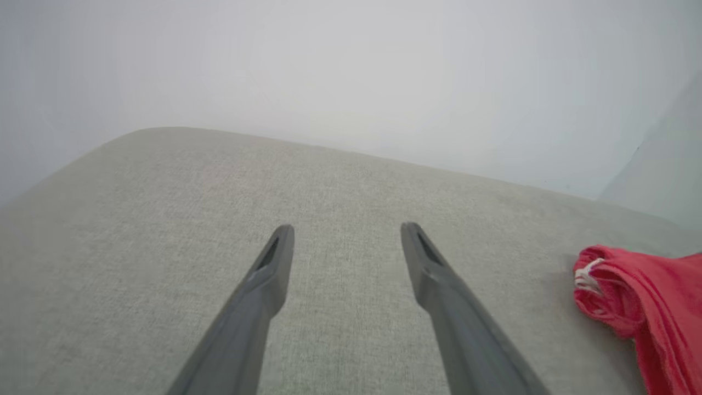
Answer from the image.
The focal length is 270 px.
Taking depth into account, pixel x=386, y=76 and pixel x=88, y=323 are 53.6 cm apart.
Taking depth into account, pixel x=368, y=338 and pixel x=324, y=173 are 21.0 cm apart.
Taking depth into account, pixel x=640, y=55 and pixel x=430, y=39 are 44.8 cm apart.
The nearer to the camera, of pixel x=455, y=294 and pixel x=430, y=39, is pixel x=455, y=294.
